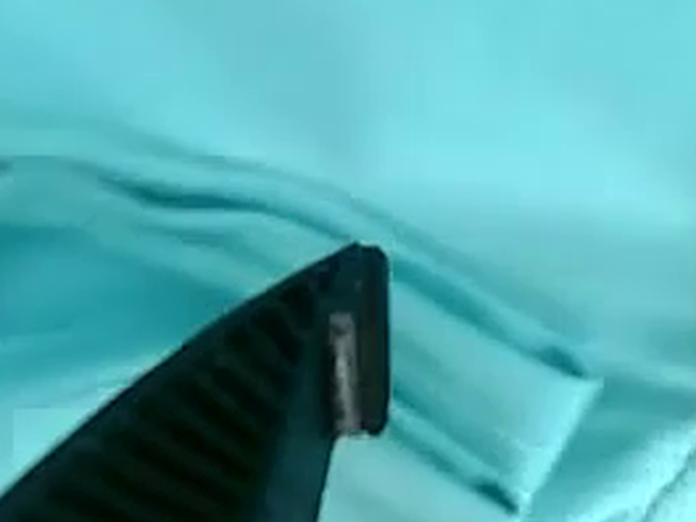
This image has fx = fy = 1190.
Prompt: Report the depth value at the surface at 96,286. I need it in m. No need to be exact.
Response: Estimated at 0.15 meters.

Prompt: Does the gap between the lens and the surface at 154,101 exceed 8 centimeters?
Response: Yep

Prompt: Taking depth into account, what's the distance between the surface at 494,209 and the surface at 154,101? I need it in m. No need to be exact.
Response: Around 0.04 meters, point to point.

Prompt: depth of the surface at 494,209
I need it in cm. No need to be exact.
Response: Around 14 centimeters.

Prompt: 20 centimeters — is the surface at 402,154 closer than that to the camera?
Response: Yep

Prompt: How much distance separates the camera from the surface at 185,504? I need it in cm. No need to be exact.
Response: Looks like 10 centimeters.

